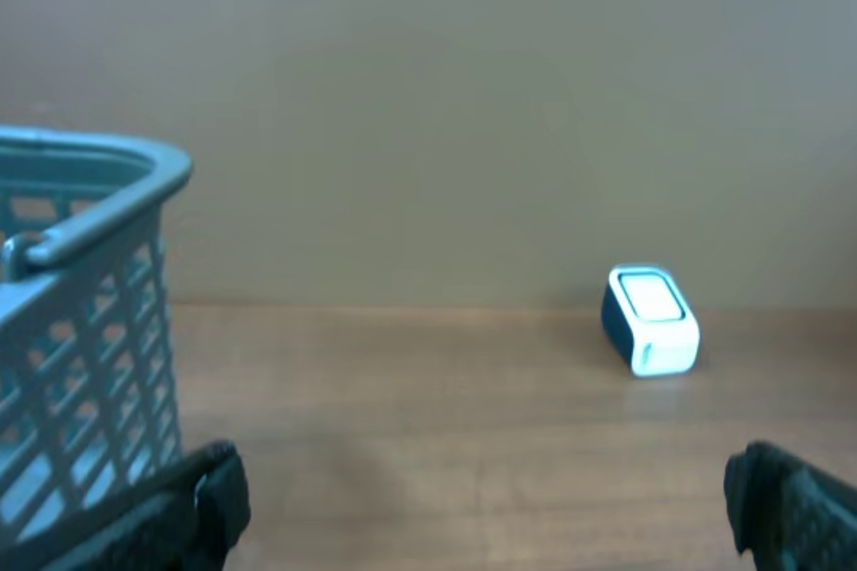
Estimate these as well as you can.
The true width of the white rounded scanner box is 10.2 cm.
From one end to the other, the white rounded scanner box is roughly 14.9 cm.
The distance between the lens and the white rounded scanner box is 60.1 cm.
